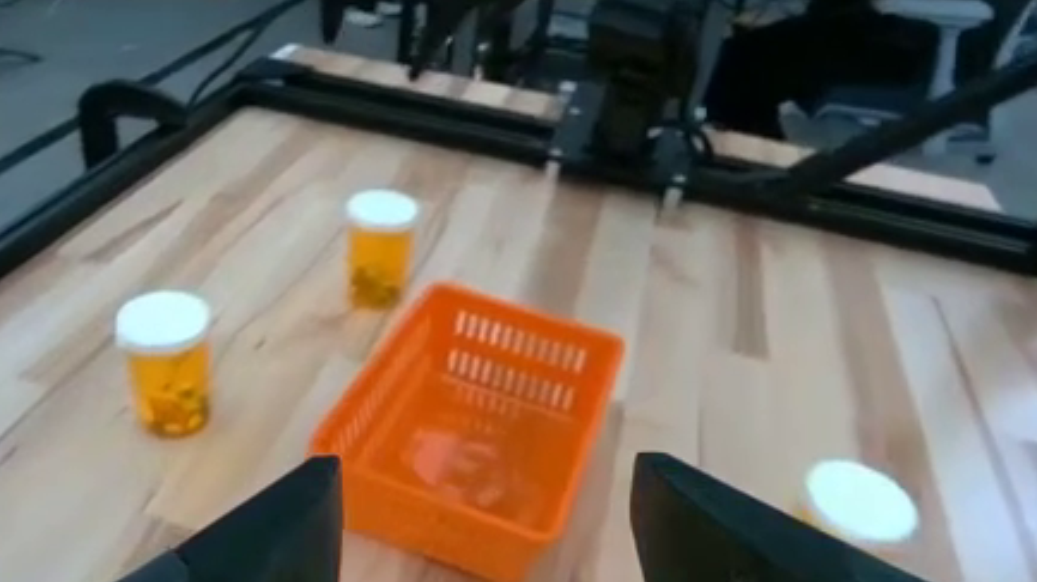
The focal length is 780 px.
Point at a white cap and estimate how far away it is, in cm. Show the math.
Pixel: (161, 319)
Endpoints: (116, 323), (207, 323)
Apparent size = 207 - 116 = 91 px
Physical size ≈ 4.3 cm
Depth = focal length × physical size / apparent size = 780 × 4.3 / 91 = 36.9 cm
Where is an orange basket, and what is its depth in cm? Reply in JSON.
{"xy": [458, 429], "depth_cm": 43.1}
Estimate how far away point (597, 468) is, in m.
0.421
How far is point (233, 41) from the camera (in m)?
3.231
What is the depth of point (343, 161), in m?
0.685
